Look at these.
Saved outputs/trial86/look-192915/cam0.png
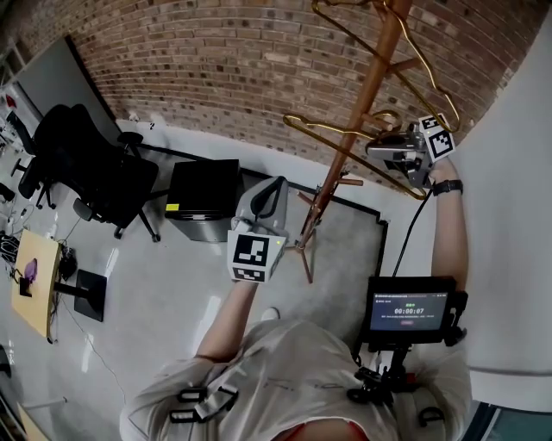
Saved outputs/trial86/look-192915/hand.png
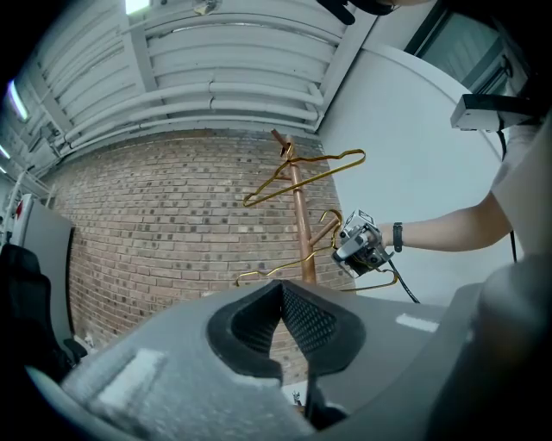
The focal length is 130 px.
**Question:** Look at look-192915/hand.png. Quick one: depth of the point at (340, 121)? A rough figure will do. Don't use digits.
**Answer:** Ninety-four centimetres

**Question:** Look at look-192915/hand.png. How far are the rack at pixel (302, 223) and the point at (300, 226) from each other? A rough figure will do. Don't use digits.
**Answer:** One centimetre

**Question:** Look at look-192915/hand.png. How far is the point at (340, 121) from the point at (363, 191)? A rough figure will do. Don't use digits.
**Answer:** Seventy-one centimetres

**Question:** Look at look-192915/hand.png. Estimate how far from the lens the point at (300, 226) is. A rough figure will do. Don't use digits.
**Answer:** Thirty-two centimetres

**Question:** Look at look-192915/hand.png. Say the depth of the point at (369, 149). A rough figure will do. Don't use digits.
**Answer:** Seventy-one centimetres

